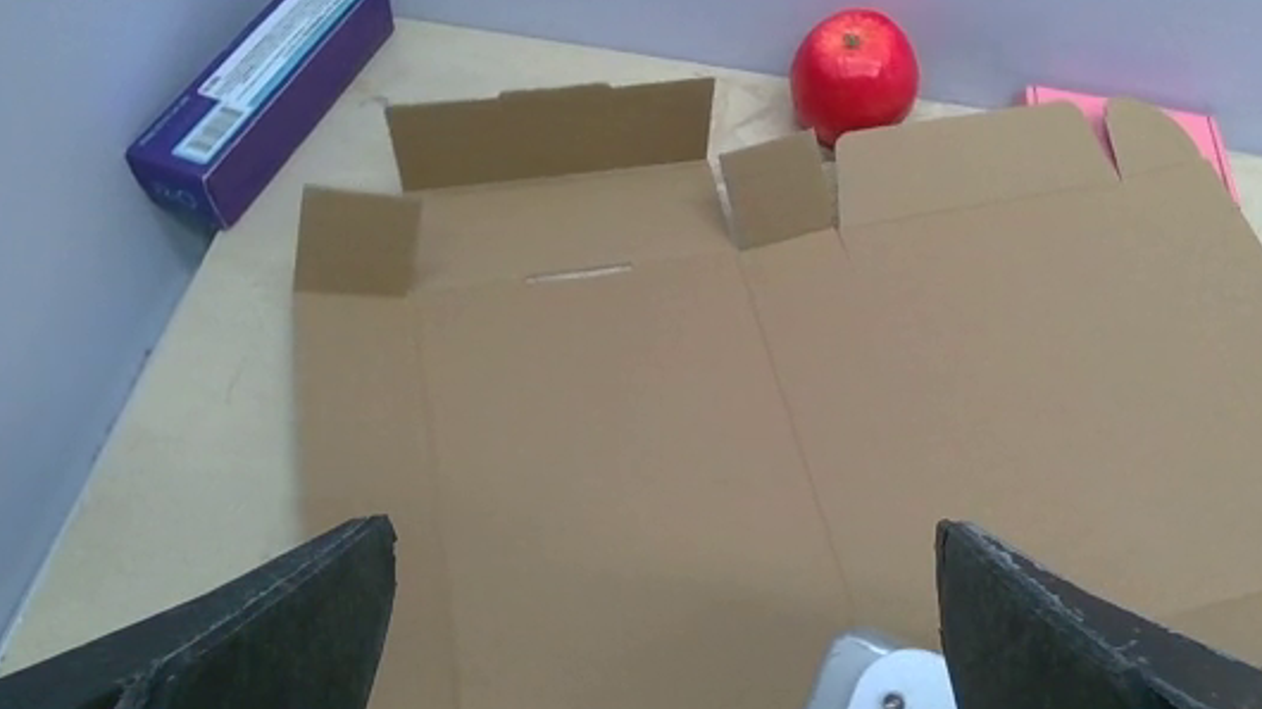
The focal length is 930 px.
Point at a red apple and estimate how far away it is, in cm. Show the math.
Pixel: (853, 74)
Opposite edges: (794, 95), (912, 51)
Span in the image = sqrt((912 - 794)^2 + (95 - 51)^2) = 126 px
Physical span ≈ 7.3 cm
Depth = focal length * physical span / span in the image = 930 * 7.3 / 126 = 53.9 cm
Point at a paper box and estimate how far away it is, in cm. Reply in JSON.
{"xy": [667, 453], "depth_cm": 46.2}
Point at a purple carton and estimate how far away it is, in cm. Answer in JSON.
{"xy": [239, 120], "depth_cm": 49.3}
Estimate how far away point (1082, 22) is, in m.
0.56
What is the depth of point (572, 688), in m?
0.40
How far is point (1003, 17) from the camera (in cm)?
56.3
